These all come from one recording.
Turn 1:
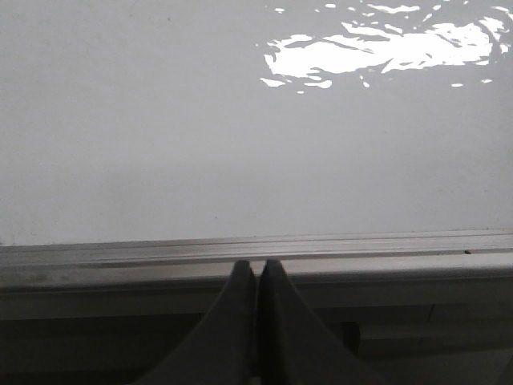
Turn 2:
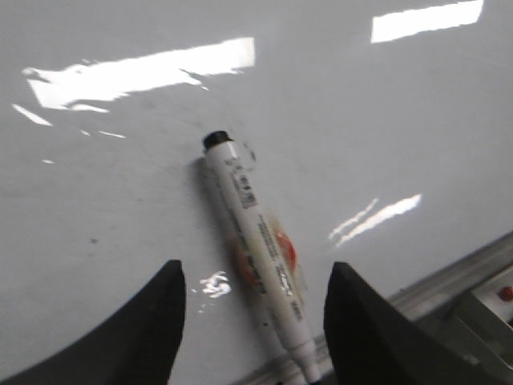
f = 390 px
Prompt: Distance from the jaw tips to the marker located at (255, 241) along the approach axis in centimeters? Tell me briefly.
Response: 6.0 centimeters in the pointing direction.

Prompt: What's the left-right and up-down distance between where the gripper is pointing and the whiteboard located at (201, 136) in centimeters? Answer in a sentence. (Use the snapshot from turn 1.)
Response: The offset is 2.6 centimeters left and 2.1 centimeters up.

